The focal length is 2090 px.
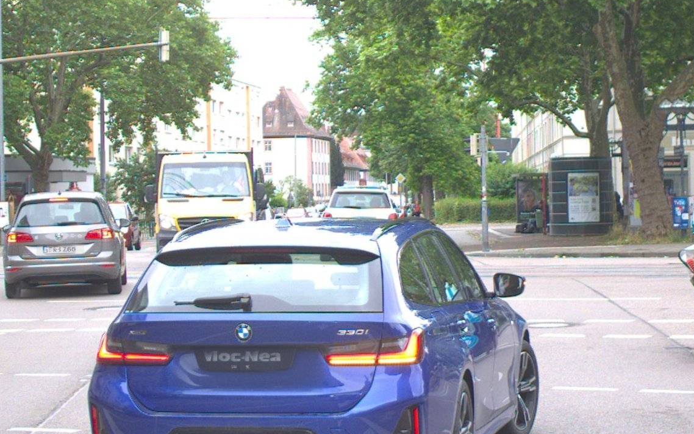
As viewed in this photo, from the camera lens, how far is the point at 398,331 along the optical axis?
955cm

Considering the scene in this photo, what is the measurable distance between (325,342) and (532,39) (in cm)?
6668

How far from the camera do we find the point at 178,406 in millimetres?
9611

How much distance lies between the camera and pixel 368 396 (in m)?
9.48

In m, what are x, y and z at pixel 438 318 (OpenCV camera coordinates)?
(0.43, 0.48, 9.93)

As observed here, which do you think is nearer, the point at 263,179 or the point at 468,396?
the point at 468,396

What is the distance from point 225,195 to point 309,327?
31617 millimetres

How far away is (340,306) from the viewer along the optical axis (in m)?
9.55

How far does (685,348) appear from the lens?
1969cm

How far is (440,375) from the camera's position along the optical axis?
9660 millimetres

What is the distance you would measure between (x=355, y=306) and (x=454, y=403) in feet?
2.22

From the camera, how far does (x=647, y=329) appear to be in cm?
2219

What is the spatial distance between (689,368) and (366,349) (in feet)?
29.3

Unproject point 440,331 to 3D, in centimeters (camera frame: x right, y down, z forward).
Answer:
(44, 54, 984)

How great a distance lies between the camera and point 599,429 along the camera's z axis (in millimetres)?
14059

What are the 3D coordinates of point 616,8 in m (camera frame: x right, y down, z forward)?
(7.72, -5.91, 59.91)

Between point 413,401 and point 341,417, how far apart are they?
0.33 m

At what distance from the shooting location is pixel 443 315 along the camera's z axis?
9.67m

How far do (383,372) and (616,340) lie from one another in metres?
11.4
